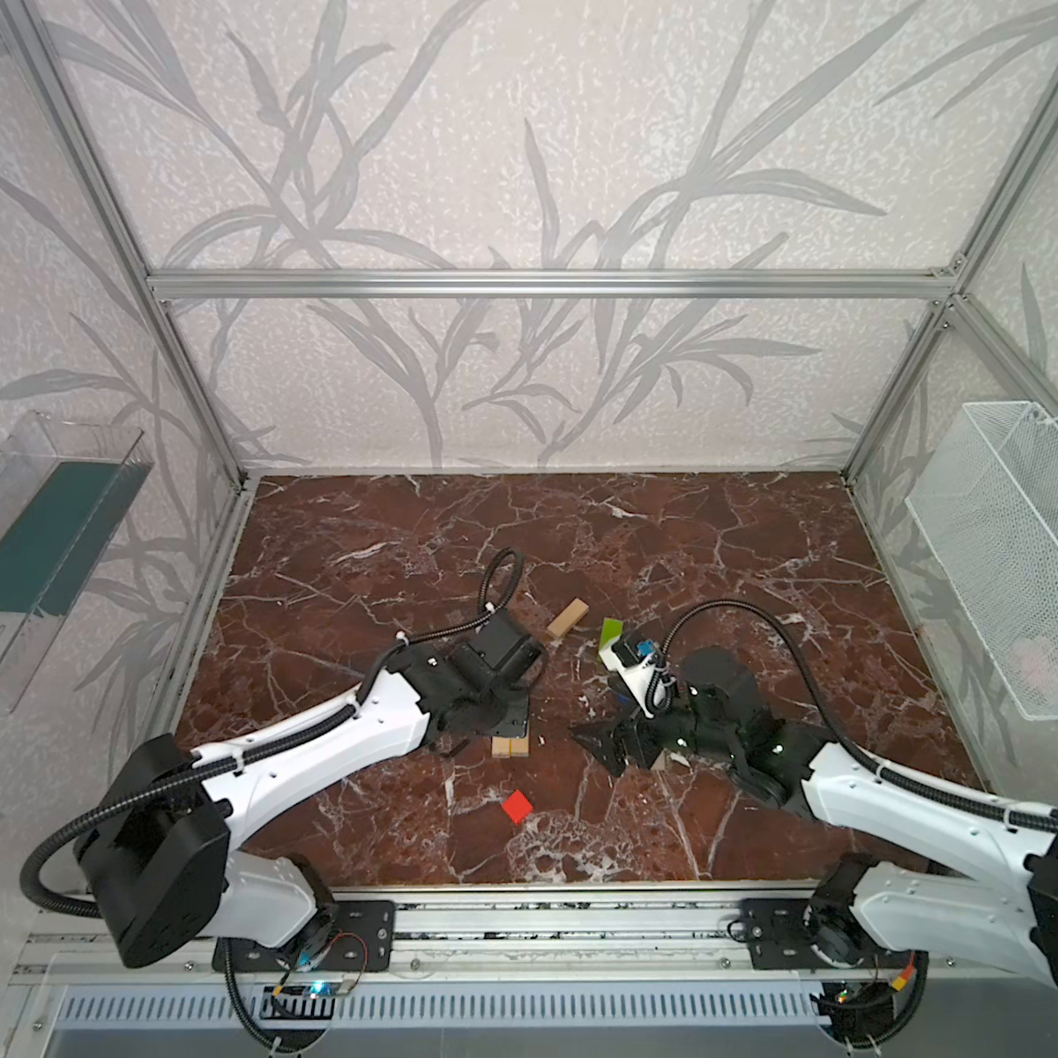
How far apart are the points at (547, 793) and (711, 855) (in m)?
0.216
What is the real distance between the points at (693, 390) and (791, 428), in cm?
22.3
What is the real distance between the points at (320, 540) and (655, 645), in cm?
66.7
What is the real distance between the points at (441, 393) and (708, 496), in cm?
52.5
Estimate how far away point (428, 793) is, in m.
0.864
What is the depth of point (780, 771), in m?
0.603
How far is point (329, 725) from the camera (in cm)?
50.0
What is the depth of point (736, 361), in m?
1.109
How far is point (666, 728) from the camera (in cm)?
71.7
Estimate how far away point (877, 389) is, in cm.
115.1
